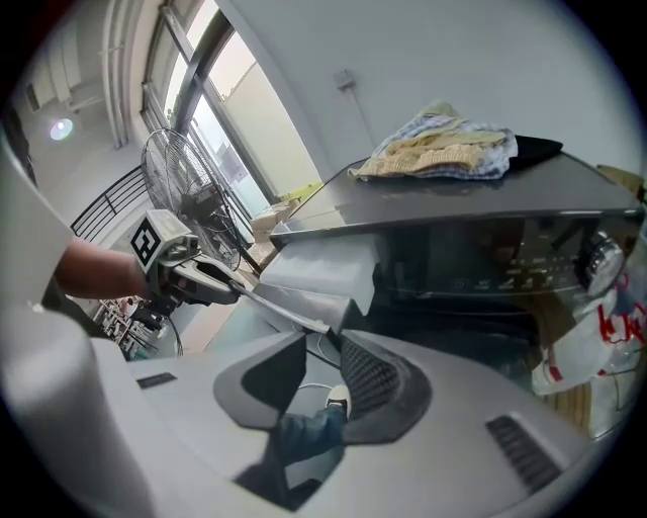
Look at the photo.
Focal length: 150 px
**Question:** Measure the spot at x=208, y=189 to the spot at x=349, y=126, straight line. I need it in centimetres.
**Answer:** approximately 76.4 cm

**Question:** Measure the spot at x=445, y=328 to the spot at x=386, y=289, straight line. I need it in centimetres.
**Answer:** approximately 10.1 cm

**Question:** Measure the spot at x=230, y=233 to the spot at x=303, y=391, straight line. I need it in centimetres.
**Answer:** approximately 100.2 cm

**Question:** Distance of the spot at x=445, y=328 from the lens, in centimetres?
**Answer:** approximately 16.3 cm

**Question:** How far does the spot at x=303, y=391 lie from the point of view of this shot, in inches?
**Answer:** approximately 28.7 in

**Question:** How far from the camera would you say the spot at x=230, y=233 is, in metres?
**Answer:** approximately 0.750 m

